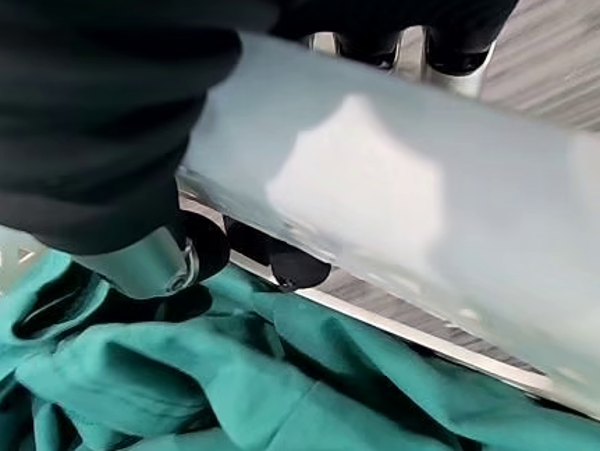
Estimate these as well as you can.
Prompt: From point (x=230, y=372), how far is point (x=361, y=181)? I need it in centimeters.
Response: 8.3 cm

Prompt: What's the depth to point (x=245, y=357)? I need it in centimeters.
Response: 13.1 cm

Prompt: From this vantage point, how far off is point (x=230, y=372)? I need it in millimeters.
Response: 130 mm

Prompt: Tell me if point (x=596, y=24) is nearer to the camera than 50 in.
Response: yes

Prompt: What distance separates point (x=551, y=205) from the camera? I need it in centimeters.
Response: 6.3 cm

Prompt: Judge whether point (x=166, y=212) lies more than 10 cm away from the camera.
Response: no

